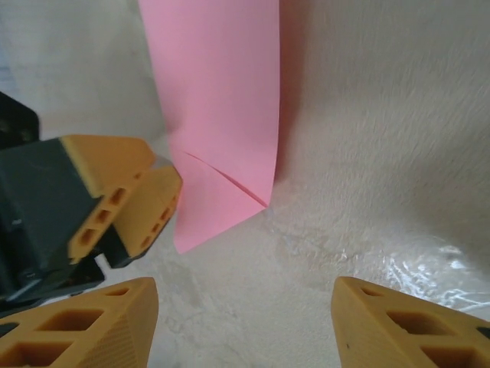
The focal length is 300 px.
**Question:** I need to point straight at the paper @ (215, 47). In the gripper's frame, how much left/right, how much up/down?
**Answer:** left: 1.5 centimeters and up: 6.5 centimeters

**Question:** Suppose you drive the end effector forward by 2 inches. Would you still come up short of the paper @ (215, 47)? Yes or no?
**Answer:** yes

